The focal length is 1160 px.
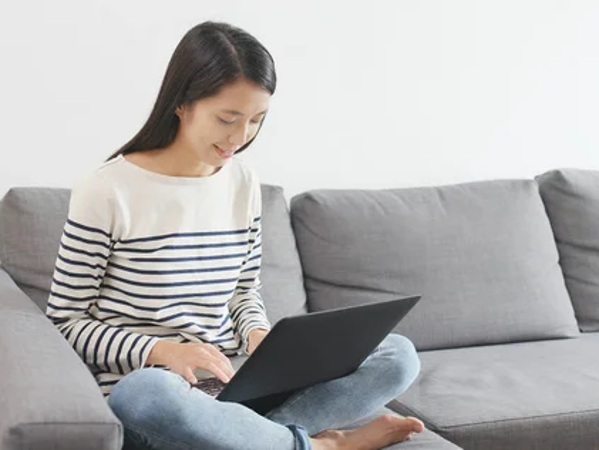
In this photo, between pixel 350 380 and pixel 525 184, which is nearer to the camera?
pixel 350 380

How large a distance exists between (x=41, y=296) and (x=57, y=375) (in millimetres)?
912

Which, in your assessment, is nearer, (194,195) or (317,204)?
(194,195)

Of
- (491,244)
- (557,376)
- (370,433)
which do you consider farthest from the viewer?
(491,244)

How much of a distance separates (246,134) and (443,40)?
1205 mm

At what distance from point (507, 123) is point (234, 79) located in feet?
4.51

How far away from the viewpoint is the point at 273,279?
2.57 m

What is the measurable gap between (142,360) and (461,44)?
1527 millimetres

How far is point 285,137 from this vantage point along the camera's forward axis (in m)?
2.87

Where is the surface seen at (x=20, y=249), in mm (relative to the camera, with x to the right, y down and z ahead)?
(-569, 51, 2399)

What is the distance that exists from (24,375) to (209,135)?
59 cm

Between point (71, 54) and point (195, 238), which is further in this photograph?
point (71, 54)

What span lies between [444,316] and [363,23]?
0.79 m

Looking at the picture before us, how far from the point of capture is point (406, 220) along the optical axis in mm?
2707

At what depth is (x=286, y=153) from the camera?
2.88 m

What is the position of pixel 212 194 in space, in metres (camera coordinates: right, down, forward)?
(-0.15, -0.05, 2.08)

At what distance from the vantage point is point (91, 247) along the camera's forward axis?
1.92 m

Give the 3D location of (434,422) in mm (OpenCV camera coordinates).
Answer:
(243, 354, 2082)

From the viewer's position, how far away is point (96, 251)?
1930mm

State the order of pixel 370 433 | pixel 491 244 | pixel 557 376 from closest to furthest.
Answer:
pixel 370 433
pixel 557 376
pixel 491 244

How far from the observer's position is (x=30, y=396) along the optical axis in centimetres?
142

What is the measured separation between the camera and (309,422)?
6.10ft

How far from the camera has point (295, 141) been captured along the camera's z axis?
288 cm
